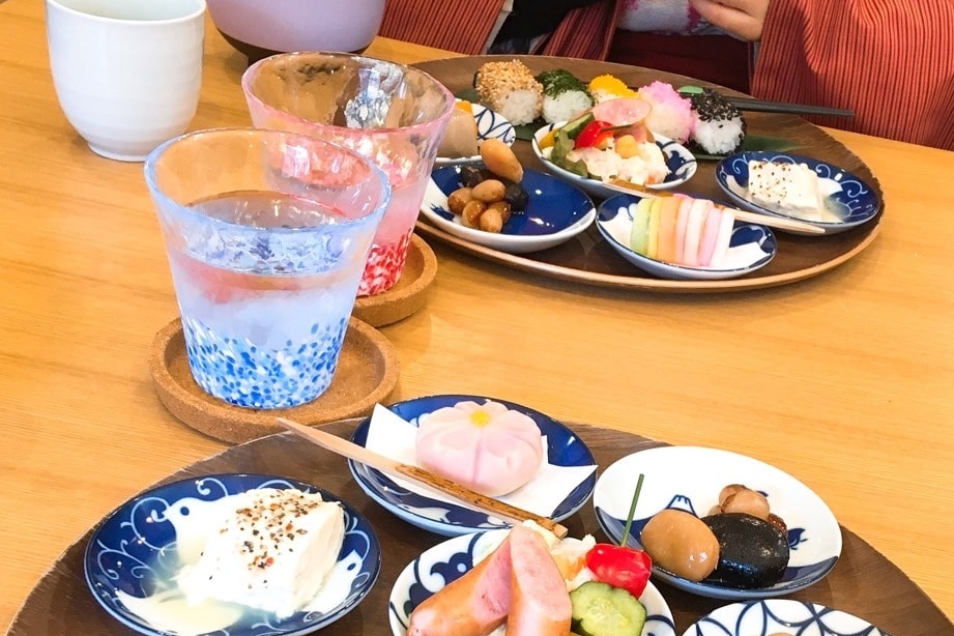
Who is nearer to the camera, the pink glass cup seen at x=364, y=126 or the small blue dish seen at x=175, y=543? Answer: the small blue dish
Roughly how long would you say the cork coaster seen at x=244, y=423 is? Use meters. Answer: approximately 0.096 meters
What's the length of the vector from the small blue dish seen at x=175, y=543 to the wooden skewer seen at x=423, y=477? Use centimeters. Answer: approximately 9.6 centimeters
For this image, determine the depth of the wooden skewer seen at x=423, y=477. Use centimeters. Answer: approximately 66.1 centimeters
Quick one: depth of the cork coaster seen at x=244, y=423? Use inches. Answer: approximately 27.0 inches
